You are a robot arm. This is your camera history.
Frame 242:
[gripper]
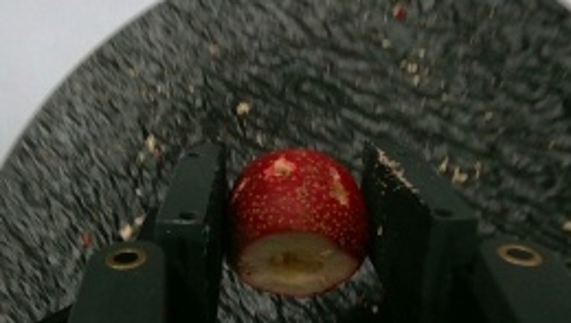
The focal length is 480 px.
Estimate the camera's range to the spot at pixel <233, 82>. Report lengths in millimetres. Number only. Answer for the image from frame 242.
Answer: 181
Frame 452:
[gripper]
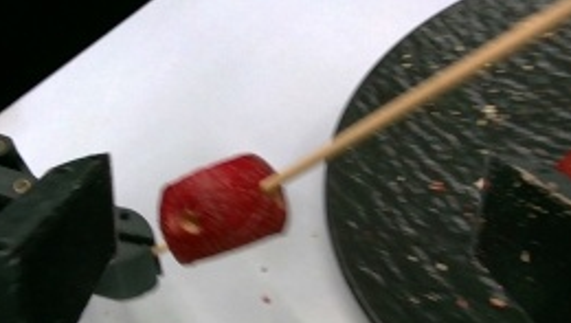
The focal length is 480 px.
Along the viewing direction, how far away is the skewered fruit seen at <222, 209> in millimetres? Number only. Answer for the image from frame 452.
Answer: 138
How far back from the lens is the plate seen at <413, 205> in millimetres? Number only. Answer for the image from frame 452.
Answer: 184
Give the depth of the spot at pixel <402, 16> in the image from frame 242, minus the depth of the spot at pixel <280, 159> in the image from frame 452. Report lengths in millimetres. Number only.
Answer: -85
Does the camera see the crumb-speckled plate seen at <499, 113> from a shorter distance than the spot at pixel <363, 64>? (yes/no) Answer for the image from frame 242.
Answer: Yes
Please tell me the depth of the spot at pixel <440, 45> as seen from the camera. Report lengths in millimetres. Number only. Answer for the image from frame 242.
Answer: 153
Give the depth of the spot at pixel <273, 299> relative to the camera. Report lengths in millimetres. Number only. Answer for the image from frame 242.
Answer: 131
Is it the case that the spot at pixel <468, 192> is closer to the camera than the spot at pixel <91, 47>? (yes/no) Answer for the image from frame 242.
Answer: Yes
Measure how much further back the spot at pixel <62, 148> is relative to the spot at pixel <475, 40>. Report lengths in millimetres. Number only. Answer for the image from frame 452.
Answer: 131
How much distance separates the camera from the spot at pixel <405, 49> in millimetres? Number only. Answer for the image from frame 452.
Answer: 229
